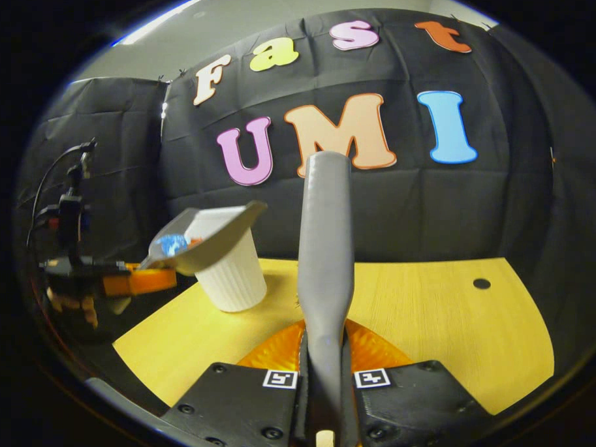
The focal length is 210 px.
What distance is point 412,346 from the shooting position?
28.4cm

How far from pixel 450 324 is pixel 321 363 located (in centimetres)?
39.6

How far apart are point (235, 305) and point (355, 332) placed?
463mm

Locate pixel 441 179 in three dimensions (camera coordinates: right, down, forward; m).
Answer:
(0.429, -0.157, 0.513)

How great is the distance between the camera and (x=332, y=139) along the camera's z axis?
24.17 inches

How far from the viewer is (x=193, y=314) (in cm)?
49.7

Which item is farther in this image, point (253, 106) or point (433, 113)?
point (253, 106)

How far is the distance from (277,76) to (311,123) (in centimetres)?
29.5

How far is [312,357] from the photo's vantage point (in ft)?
0.295

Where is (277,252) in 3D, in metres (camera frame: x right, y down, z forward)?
(-0.083, 0.133, 0.829)

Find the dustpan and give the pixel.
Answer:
(207, 241)

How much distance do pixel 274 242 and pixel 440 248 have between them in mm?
617

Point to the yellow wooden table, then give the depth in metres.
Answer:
(429,323), 0.324 metres

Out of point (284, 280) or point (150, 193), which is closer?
point (284, 280)

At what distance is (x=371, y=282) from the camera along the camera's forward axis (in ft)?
1.704

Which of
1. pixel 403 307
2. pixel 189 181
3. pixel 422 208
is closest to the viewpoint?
pixel 403 307

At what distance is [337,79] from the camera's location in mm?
537

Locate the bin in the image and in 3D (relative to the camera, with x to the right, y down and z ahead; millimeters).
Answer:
[233, 280], at (-159, 153, 469)

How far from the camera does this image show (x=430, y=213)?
1.828ft

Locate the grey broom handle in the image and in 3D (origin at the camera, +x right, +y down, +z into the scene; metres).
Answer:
[324,251], at (0.015, 0.018, 0.115)

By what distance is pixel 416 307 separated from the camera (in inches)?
14.98
